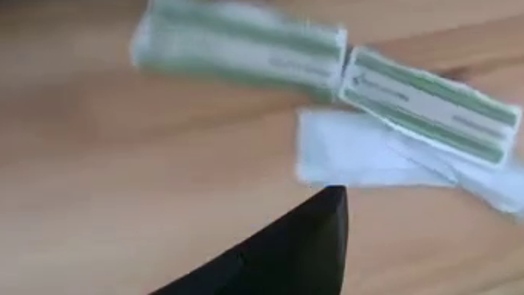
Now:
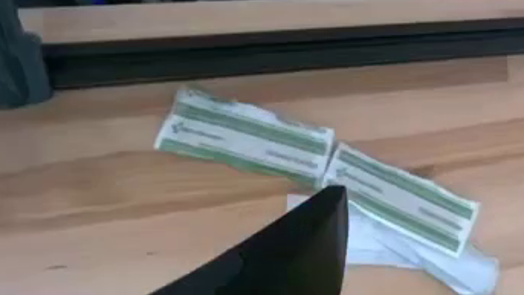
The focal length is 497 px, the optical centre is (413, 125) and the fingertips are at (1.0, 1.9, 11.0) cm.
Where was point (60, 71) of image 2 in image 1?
out of view
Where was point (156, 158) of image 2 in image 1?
[135, 74]
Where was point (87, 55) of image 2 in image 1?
out of view
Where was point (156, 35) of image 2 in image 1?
out of view
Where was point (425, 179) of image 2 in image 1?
[459, 83]
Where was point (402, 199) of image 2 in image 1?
[433, 107]
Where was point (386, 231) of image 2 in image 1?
[416, 145]
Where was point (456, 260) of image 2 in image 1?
[497, 174]
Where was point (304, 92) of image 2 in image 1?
out of view
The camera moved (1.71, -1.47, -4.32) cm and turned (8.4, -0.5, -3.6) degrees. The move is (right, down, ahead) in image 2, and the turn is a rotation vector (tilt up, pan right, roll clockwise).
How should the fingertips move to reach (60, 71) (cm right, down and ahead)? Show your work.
Match in image 1: out of view, so can't triangulate
Estimated depth ≈ 23.0 cm
Right of the camera ≈ -16.6 cm
Down from the camera ≈ -2.5 cm
From the fingertips = (right, down, depth) − fingertips = (-16.6, -2.5, 23.0) − (1.0, 1.9, 11.0) = (-17.6, -4.4, 12.0) cm
Between the fingers? no
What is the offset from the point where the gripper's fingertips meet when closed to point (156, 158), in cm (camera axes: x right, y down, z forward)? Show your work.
Match in image 1: (135, 74)
Lens distortion: small
Without the rotation = (135, 74) rotated by (-8.4, 0.5, 3.6) degrees = (144, 130)
Shift in y = 130 − 158 = -28 px
Pixels from centre = 130 − 125 = 5 px
Depth = (focal length × move down − pixels from centre × move ahead) / shift = (497 × (-1.47) − 5 × (-4.32)) / (-28) = (-730.59 − (-21.6)) / (-28) = -708.99 / (-28) = 25.3 cm
Right of the camera = (x − centre x) × depth / focal length = (156 − 413) × 25.3 / 497 = -13.1 cm
Down from the camera = (y − centre y) × depth / focal length = (158 − 125) × 25.3 / 497 = 1.7 cm
From the fingertips = (right, down, depth) − fingertips = (-13.1, 1.7, 25.3) − (1.0, 1.9, 11.0) = (-14.1, -0.2, 14.3) cm
Between the fingers? no
